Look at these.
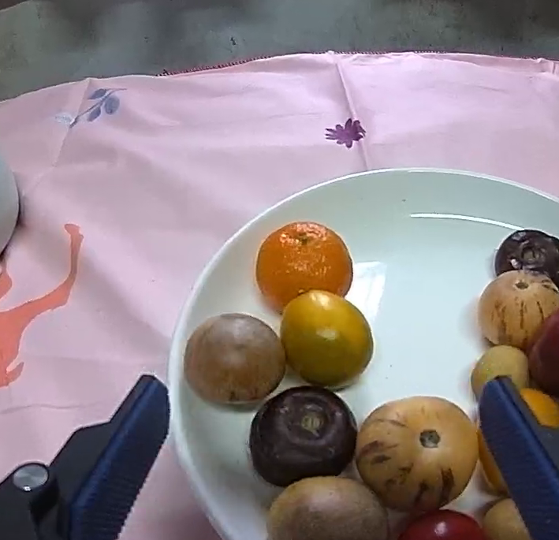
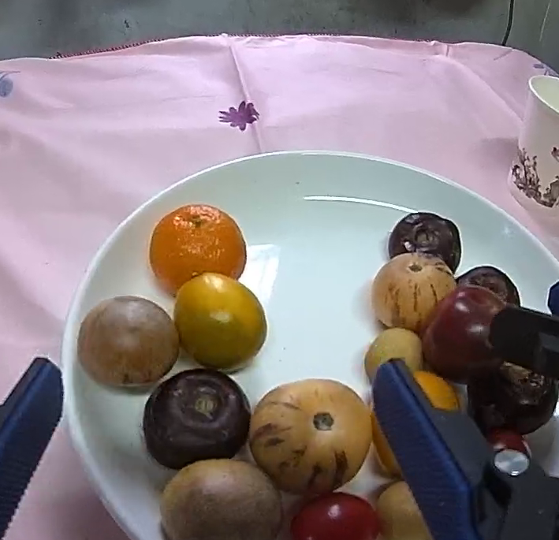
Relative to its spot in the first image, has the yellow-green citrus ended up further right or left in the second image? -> left
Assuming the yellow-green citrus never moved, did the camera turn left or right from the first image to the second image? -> right
